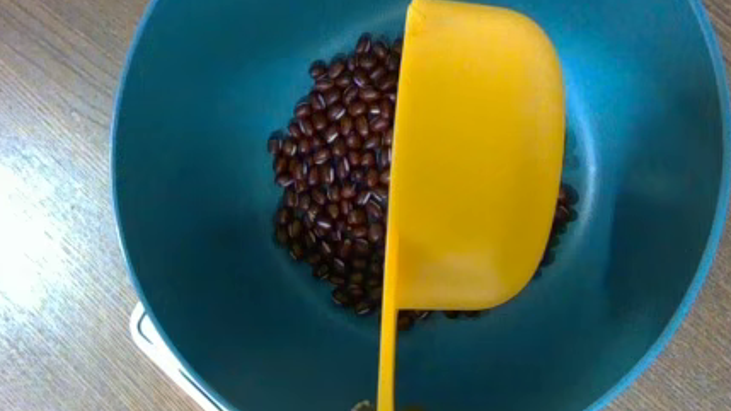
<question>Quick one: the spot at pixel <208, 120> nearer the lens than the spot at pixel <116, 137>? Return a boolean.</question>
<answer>False</answer>
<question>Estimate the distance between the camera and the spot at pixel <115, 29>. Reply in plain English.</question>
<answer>It's roughly 297 mm from the lens.</answer>
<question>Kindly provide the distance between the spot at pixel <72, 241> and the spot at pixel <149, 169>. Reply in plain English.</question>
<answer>Best guess: 151 mm.</answer>
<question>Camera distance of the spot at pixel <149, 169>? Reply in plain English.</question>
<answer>Looks like 179 mm.</answer>
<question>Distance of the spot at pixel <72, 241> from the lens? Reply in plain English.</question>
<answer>Maybe 299 mm.</answer>
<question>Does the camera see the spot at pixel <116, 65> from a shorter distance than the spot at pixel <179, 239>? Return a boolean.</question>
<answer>False</answer>
